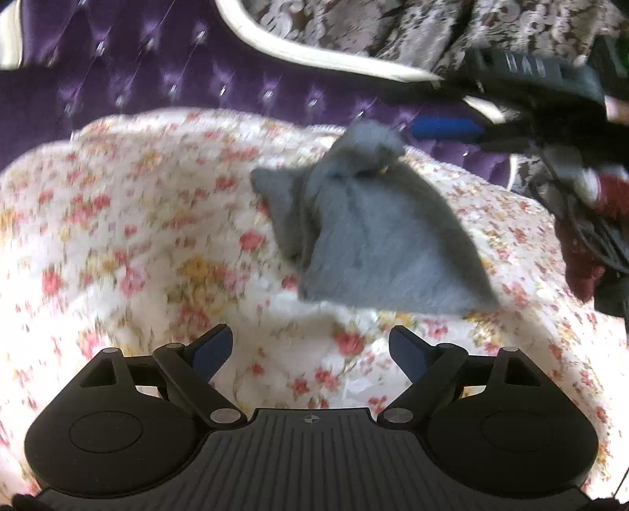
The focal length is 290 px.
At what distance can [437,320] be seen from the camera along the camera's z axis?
0.22m

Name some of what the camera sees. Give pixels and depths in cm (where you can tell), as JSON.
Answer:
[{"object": "floral bedspread", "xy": [157, 235], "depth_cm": 20.9}, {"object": "grey garment", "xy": [377, 243]}]

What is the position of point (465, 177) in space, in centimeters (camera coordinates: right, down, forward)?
(30.6, -16.9, 50.3)

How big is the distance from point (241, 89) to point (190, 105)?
0.328ft

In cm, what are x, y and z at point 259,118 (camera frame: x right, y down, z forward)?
(-8.3, -23.9, 43.7)

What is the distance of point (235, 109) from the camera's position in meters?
0.49

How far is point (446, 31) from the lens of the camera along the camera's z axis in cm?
41.4

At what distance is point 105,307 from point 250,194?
174mm

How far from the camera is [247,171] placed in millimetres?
317

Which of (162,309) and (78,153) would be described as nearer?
(162,309)

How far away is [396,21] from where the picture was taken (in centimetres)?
41.4

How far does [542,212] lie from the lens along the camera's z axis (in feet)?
1.94

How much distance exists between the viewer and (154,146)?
32.1cm

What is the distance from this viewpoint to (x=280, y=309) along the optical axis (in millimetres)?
200

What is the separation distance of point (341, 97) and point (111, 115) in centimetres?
43.9

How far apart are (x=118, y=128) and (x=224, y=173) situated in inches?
9.74

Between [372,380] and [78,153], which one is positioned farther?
[78,153]

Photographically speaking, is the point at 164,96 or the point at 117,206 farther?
the point at 164,96
